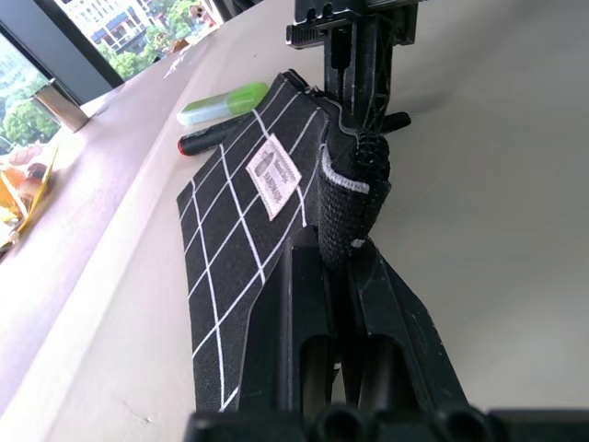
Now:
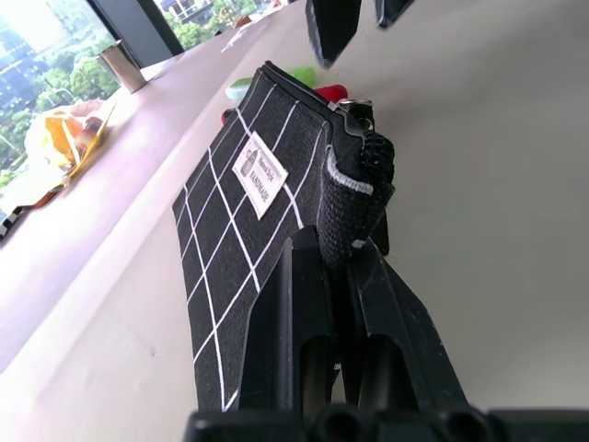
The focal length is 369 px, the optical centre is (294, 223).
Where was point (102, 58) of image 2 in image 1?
[36, 99]
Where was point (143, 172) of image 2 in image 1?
[101, 215]
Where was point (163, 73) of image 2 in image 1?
[105, 107]
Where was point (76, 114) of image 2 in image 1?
[16, 163]
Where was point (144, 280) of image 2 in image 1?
[122, 336]
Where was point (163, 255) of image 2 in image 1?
[139, 304]
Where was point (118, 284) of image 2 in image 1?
[93, 346]
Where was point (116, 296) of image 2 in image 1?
[93, 360]
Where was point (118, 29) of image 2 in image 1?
[49, 68]
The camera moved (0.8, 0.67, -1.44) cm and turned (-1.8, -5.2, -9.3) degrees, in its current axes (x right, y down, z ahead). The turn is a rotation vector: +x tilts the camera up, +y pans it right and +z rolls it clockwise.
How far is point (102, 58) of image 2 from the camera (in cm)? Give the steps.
In image 1: (36, 99)
Lens distortion: small
Without the rotation = (36, 99) rotated by (1.8, 5.2, 9.3) degrees = (103, 57)
Parallax in x = 103 - 102 = 1 px, too small to triangulate
Estimated depth: about 62.0 cm
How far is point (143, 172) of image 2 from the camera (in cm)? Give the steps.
In image 1: (101, 215)
Lens distortion: small
Without the rotation = (101, 215) rotated by (1.8, 5.2, 9.3) degrees = (146, 177)
Parallax in y = 177 - 172 = 5 px, too small to triangulate
Estimated depth: about 37.3 cm
